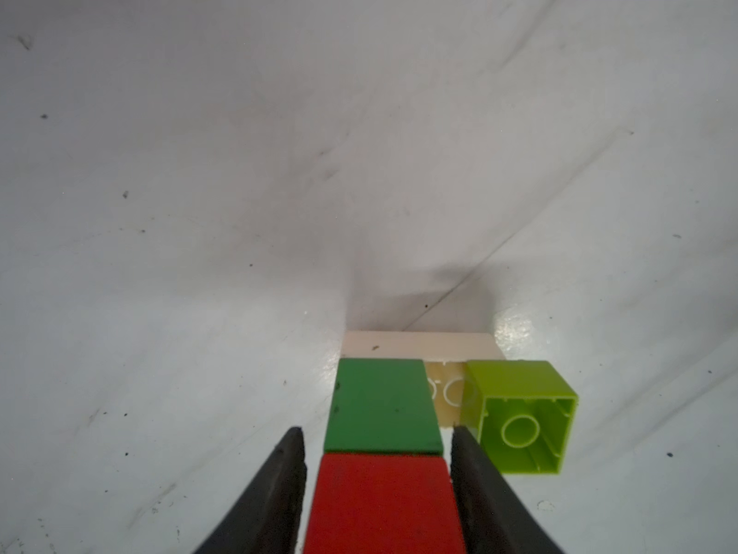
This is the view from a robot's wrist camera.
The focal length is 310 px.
Measured from the fingertips, the red brick near (382, 503) is 0.030 m away.
Your fingertips get to the dark green brick near (382, 407) if you move the hand 0.001 m right, 0.014 m up and 0.002 m forward.
Relative to the jaws and in their own frame, the lime brick near (520, 412) is 0.045 m right, 0.006 m up and 0.007 m forward.
